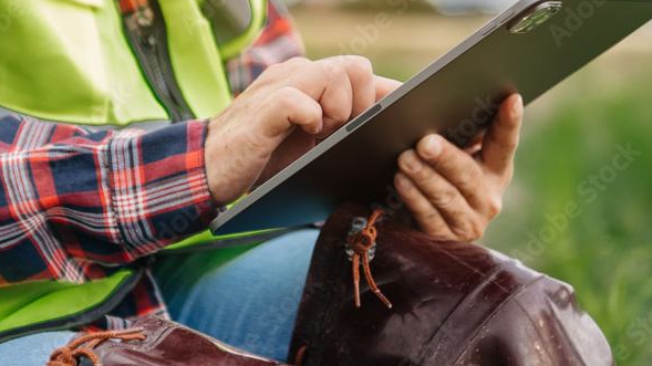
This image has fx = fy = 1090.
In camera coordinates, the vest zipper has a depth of 799 millimetres.
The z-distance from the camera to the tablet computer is 622 millimetres.
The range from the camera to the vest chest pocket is 691 millimetres.
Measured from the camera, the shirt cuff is 595 millimetres away.
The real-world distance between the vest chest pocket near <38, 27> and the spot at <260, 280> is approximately 235 millimetres.
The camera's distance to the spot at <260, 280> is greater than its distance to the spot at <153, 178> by 175 millimetres.
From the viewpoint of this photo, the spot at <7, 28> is 691 millimetres away.
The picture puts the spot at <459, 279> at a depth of 618 millimetres.
